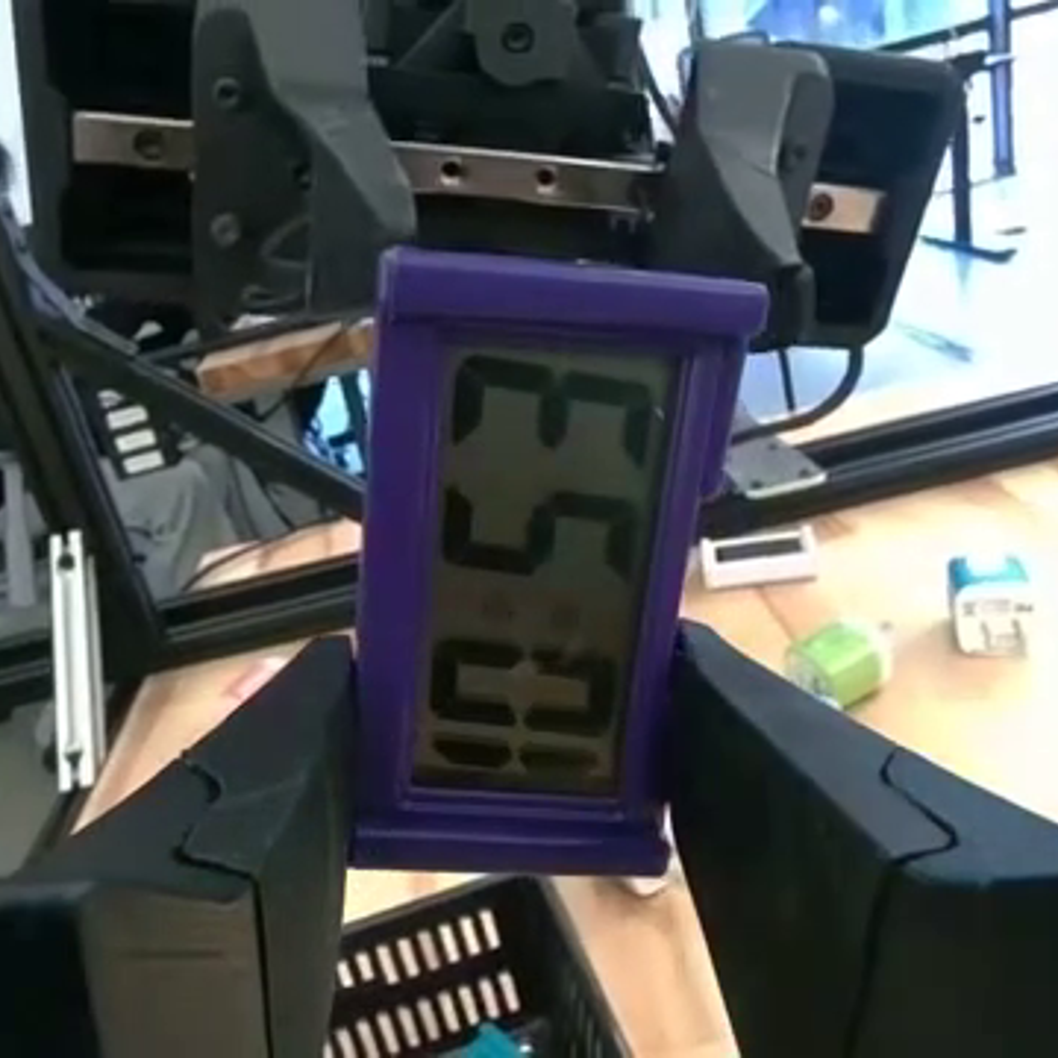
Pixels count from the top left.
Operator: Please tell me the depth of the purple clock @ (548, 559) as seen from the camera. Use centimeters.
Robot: approximately 9.2cm
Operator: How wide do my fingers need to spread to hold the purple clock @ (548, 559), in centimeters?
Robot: approximately 3.1cm
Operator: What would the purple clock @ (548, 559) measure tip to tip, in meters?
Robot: approximately 0.059m
